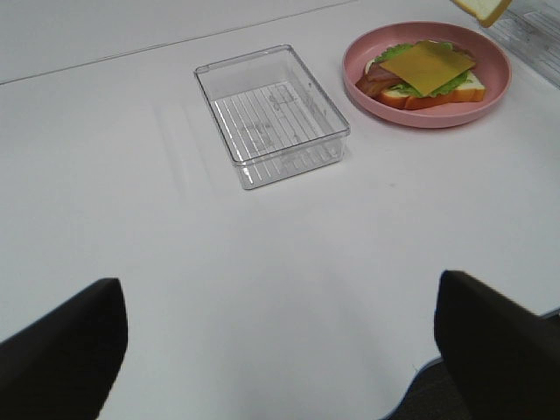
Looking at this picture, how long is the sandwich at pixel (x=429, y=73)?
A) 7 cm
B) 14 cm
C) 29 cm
B
